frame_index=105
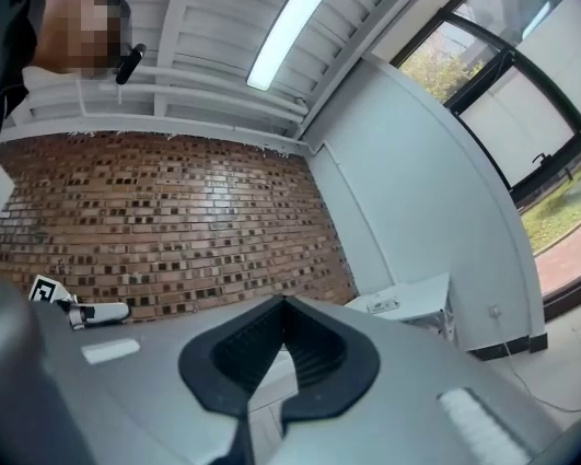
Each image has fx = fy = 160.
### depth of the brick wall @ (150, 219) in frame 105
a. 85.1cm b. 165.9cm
a

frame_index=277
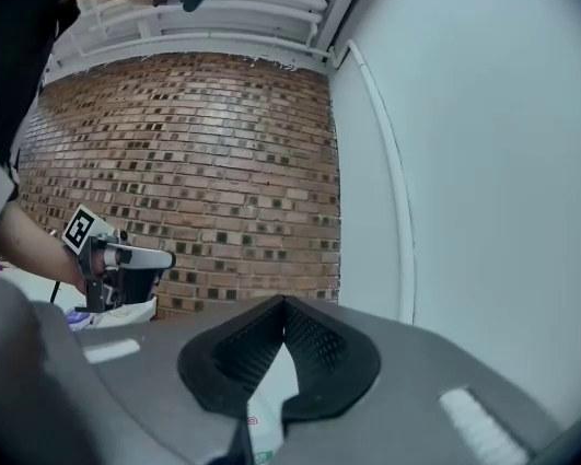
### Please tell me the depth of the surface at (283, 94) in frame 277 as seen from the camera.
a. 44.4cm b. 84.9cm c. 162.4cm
b

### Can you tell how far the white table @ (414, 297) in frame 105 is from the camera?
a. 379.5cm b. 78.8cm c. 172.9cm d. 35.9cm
b

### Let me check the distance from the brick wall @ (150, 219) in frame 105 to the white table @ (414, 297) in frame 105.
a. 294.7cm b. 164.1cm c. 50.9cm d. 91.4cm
b

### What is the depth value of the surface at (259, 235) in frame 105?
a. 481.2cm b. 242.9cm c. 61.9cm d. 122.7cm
d

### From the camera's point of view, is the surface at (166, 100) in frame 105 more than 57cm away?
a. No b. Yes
b

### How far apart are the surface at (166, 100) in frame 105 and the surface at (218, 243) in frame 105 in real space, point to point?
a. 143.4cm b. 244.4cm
a

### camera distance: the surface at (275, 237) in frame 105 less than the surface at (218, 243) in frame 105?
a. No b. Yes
a

